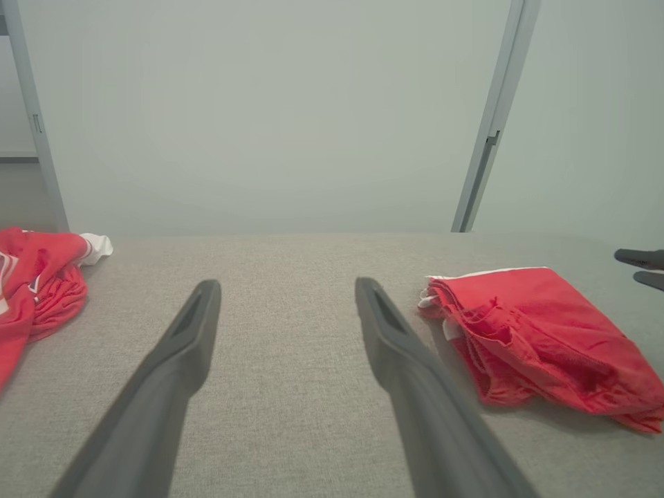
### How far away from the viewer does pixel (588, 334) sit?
Approximately 266 mm

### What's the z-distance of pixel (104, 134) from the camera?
Approximately 641 mm

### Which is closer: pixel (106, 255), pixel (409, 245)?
Pixel (106, 255)

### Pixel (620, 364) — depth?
Approximately 244 mm

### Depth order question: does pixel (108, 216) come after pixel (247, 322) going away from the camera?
Yes

